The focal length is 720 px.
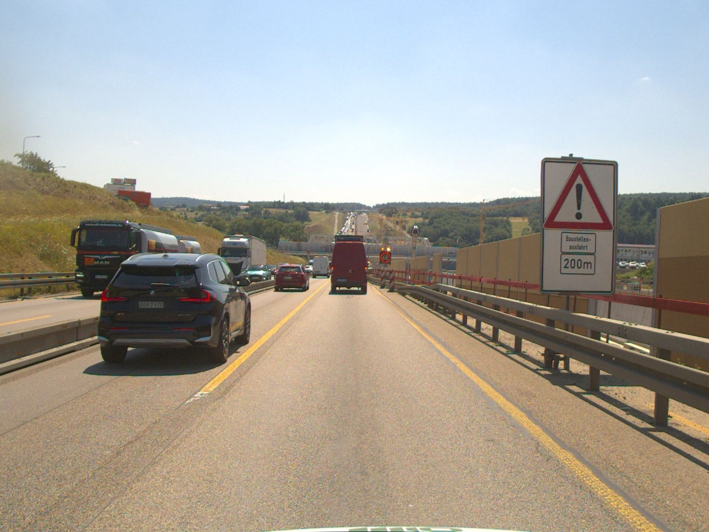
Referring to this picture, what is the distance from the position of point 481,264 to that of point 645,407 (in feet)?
117

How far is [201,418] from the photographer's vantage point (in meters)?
7.02

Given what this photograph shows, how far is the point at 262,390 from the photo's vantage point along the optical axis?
867cm

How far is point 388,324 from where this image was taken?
731 inches

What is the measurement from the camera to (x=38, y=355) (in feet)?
35.4

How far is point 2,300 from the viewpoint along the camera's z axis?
2705 cm

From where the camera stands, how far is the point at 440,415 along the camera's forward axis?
24.2 ft

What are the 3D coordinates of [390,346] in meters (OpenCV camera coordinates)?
(0.67, 1.44, 13.46)

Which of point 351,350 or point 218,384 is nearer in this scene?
point 218,384

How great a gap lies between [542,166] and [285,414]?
5.96 metres

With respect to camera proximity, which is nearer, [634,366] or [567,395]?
[634,366]

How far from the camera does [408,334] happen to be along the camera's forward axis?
15957 millimetres

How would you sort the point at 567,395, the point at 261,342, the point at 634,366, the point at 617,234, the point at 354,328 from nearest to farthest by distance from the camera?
the point at 634,366 < the point at 567,395 < the point at 617,234 < the point at 261,342 < the point at 354,328

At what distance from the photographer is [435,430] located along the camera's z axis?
662cm

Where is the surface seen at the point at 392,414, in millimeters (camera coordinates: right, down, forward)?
(385, 1441, 7276)

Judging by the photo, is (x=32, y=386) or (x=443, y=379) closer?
(x=32, y=386)

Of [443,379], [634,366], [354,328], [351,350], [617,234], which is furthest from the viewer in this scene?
[354,328]

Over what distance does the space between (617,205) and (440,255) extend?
172 feet

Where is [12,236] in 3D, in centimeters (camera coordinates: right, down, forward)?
(-1931, -162, 4078)

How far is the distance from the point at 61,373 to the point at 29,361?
943mm

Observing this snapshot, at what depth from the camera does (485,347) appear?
13569mm

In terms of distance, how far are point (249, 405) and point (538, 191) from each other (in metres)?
5.76

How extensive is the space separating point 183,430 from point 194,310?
11.5ft
